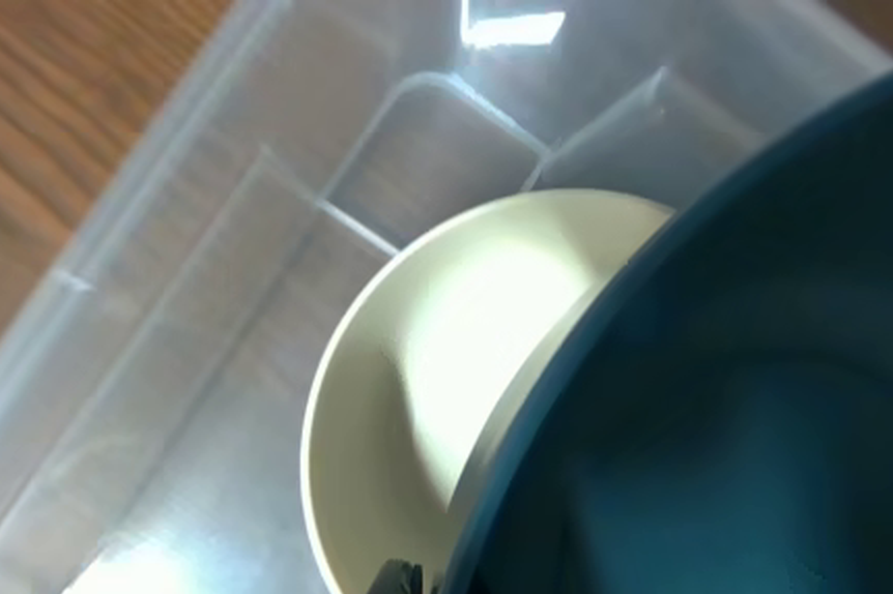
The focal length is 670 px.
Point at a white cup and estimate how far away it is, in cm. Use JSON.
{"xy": [463, 303], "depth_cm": 22.8}
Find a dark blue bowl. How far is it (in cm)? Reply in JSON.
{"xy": [771, 561], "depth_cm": 13.4}
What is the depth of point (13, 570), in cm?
27.7
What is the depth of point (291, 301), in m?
0.282
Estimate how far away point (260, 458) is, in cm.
28.3
